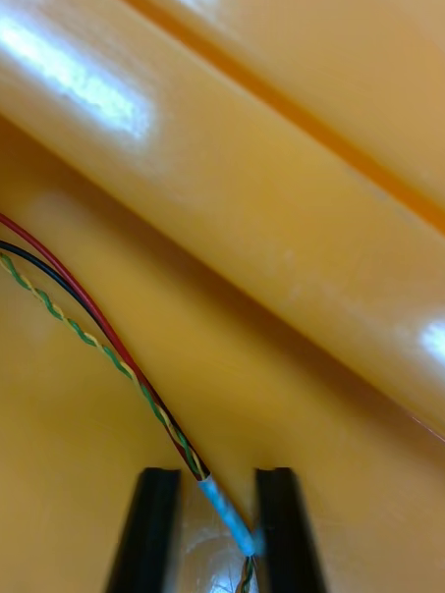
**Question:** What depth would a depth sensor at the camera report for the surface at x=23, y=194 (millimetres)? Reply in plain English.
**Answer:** Relative to the camera, the surface at x=23, y=194 sits at a depth of 100 millimetres.

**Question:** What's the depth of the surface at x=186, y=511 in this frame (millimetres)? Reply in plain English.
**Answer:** The picture puts the surface at x=186, y=511 at a depth of 106 millimetres.

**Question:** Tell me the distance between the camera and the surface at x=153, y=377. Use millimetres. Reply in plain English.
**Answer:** From where the picture was taken, the surface at x=153, y=377 is about 103 millimetres away.

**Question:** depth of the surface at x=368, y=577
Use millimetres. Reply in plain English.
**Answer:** The surface at x=368, y=577 is at a depth of 105 millimetres.

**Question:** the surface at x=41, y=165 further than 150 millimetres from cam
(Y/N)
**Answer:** N

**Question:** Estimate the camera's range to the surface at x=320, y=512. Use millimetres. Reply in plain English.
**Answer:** Measured from the camera, the surface at x=320, y=512 is 104 millimetres away.

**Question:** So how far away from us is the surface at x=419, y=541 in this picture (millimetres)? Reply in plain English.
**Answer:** Along the camera's viewing axis, the surface at x=419, y=541 is 103 millimetres out.

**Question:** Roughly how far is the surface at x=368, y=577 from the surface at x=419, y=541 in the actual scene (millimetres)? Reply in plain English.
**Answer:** Between the surface at x=368, y=577 and the surface at x=419, y=541, the distance is 17 millimetres.

